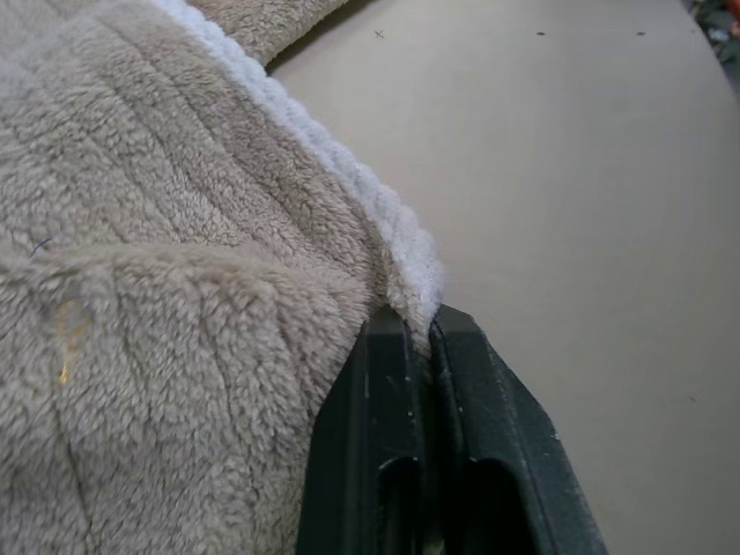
* **depth reading for the spot at (x=214, y=209):** 10.5cm.
* **measured depth of the spot at (x=318, y=453):** 6.5cm.
* **the spot at (x=259, y=513) depth estimate:** 7.8cm.
* **deeper of the spot at (x=223, y=434) and the spot at (x=330, y=253):** The spot at (x=330, y=253).
* **3D distance between the spot at (x=330, y=253) and the spot at (x=318, y=453):** 5.0cm.
* **estimated 3D distance, the spot at (x=223, y=434) to the spot at (x=160, y=293):** 2.9cm.
* **the spot at (x=323, y=75)/the spot at (x=160, y=293) closer to camera:** The spot at (x=160, y=293).
* **the spot at (x=259, y=513) to the spot at (x=214, y=209) dist:** 6.5cm.
